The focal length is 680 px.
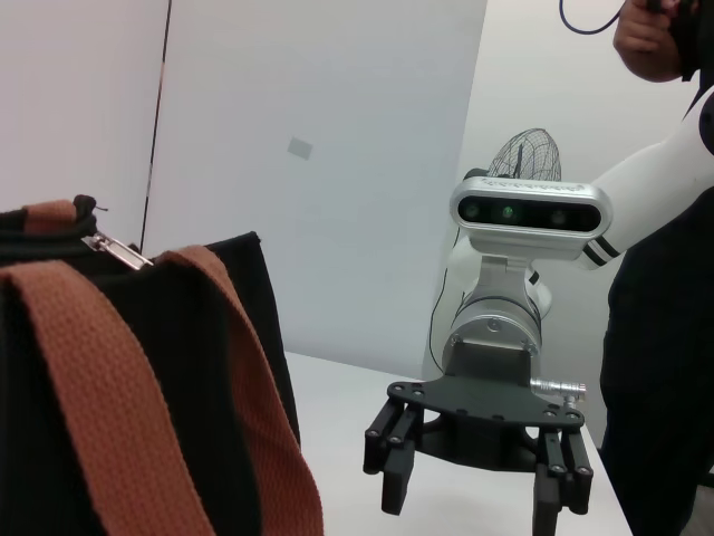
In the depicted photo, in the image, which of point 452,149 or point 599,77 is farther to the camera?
point 599,77

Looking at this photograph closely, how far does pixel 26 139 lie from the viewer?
0.66m

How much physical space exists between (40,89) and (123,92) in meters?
0.16

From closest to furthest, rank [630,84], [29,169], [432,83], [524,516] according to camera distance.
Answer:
[524,516] → [29,169] → [432,83] → [630,84]

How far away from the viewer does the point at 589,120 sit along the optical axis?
8.163 feet

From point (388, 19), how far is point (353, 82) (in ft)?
0.28

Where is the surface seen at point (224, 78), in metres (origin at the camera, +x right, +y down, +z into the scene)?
(-0.162, -0.250, 0.886)

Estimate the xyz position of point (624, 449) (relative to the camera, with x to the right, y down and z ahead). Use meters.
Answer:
(0.445, 0.289, 1.112)

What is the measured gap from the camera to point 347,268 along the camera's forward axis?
89.9 cm

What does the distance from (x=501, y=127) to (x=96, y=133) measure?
78.65 inches

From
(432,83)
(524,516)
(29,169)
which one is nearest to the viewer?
(524,516)

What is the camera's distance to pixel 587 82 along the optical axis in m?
2.47

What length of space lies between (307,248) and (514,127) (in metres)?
1.83

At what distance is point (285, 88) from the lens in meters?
0.87

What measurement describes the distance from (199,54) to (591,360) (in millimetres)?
1988

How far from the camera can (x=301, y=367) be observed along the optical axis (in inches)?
34.34

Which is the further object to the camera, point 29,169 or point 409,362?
point 409,362

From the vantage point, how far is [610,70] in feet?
8.04

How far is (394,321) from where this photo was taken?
899 millimetres

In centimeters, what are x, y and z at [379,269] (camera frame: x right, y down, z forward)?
(4.0, -0.2, 89.1)

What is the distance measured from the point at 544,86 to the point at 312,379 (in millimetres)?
1992

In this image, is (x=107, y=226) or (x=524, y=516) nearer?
(x=524, y=516)

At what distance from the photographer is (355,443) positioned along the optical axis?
0.66m
